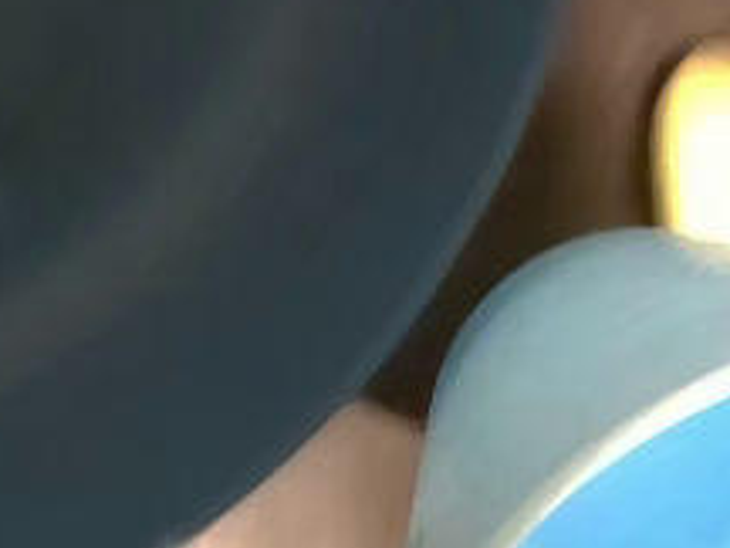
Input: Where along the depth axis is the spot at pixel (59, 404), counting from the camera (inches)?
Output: Estimated at 5.1 in.
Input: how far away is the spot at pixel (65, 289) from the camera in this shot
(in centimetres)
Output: Roughly 14.8 cm.
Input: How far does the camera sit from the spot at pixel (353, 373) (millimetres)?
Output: Estimated at 115 mm.
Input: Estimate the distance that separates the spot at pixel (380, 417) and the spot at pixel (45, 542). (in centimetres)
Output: That's roughly 7.3 cm.
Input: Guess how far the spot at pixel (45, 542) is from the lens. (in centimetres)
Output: Maybe 11.3 cm.
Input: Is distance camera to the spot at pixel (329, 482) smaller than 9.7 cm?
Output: No
